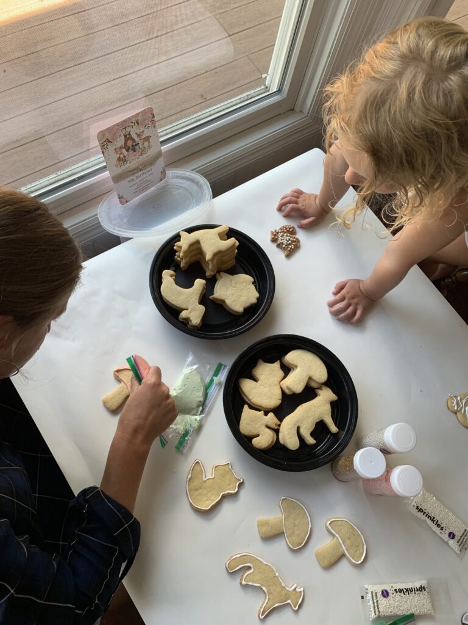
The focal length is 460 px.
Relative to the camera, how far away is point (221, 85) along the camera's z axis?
46.9 inches

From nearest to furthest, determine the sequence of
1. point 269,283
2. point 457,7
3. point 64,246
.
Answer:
point 64,246
point 269,283
point 457,7

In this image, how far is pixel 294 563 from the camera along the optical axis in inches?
28.7

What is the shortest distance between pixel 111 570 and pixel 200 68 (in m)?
1.07

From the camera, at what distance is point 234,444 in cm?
80

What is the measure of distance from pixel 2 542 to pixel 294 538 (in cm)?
42

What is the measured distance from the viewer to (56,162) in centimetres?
106

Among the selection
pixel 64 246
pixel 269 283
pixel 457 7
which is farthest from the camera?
pixel 457 7

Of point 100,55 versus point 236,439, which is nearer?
point 236,439

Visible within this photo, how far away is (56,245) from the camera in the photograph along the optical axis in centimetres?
62

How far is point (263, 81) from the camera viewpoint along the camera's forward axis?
4.16 feet

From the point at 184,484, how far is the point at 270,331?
33cm

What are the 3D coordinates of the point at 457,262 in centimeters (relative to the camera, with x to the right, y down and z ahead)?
(62, -14, 129)

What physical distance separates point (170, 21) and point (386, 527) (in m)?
1.08

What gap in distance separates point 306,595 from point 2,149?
1007 millimetres

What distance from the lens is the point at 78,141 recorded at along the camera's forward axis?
105 cm

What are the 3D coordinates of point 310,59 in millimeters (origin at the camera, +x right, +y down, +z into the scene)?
(200, -662, 1215)

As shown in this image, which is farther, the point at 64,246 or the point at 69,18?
the point at 69,18

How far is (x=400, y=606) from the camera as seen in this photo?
0.72m

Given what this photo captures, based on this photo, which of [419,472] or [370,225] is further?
[370,225]

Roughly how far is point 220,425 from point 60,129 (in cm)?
73

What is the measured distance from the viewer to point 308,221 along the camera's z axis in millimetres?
1013

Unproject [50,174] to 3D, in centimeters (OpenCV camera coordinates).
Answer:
(-42, -32, 106)
